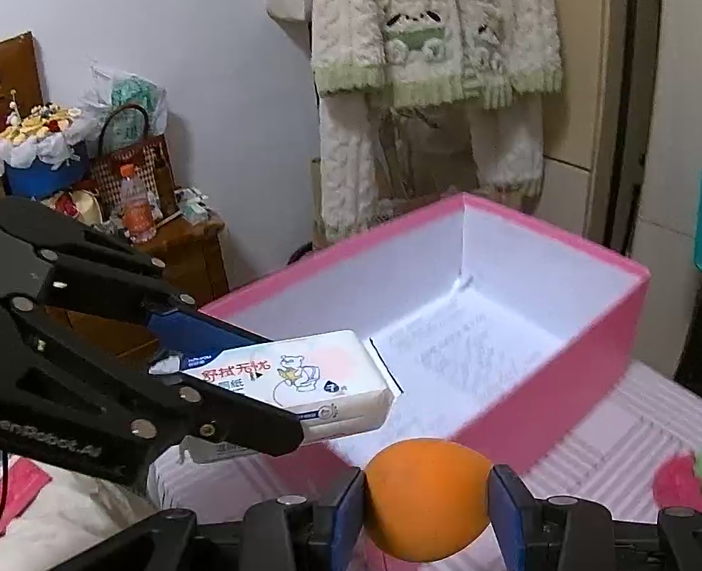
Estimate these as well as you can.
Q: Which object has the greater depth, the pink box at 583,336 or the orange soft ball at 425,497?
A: the pink box
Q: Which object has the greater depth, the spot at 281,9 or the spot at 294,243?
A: the spot at 294,243
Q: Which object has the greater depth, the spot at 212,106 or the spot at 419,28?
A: the spot at 212,106
